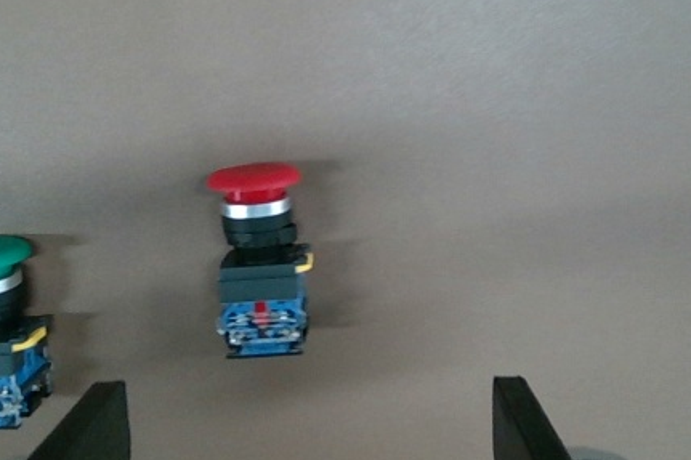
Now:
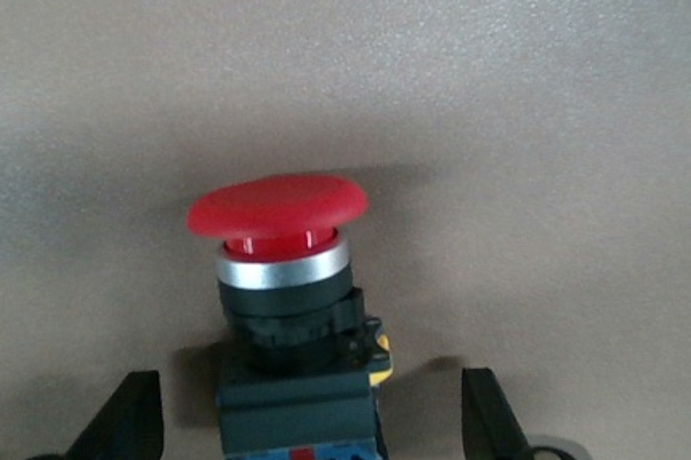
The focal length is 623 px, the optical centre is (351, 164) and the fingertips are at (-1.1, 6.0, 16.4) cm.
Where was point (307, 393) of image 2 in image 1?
[264, 274]
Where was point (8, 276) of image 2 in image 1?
[105, 213]
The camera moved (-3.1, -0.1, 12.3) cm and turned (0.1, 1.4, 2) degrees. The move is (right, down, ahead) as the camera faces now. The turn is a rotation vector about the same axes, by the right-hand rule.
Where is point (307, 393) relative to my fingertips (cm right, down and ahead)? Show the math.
In image 1: (264, 274)
Lens distortion: small
Corrected for the turn = (264, 274) rotated by (-0.1, -1.4, -2) degrees = (252, 279)
Parallax in y = 279 - 393 = -114 px
Pixels from centre = 279 - 164 = 115 px
Depth = (focal length * move down - pixels from centre * move ahead) / parallax = (623 * (-0.1) - 115 * 12.3) / (-114) = (-62.3 - 1414.5) / (-114) = -1476.8 / (-114) = 13.0 cm
Right of the camera = (x - centre x) * depth / focal length = (307 - 351) * 13.0 / 623 = -0.9 cm
Down from the camera = (y - centre y) * depth / focal length = (393 - 164) * 13.0 / 623 = 4.8 cm
From the fingertips = (right, down, depth) - fingertips = (-0.9, 4.8, 13.0) - (-1.1, 6.0, 16.4) = (0.2, -1.2, -3.4) cm
Between the fingers? maybe
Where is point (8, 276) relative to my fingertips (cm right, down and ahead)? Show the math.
In image 1: (105, 213)
Lens distortion: small
Corrected for the turn = (105, 213) rotated by (-0.1, -1.4, -2) degrees = (89, 224)
Parallax in x = 89 - 8 = 81 px
Pixels from centre = 89 - 351 = -262 px
Depth = (focal length * move right - pixels from centre * move ahead) / parallax = (623 * (-3.1) - (-262) * 12.3) / 81 = (-1931.3 - (-3222.6)) / 81 = 1291.3 / 81 = 15.9 cm
Right of the camera = (x - centre x) * depth / focal length = (8 - 351) * 15.9 / 623 = -8.8 cm
Down from the camera = (y - centre y) * depth / focal length = (276 - 164) * 15.9 / 623 = 2.9 cm
From the fingertips = (right, down, depth) - fingertips = (-8.8, 2.9, 15.9) - (-1.1, 6.0, 16.4) = (-7.7, -3.1, -0.5) cm
Between the fingers? no
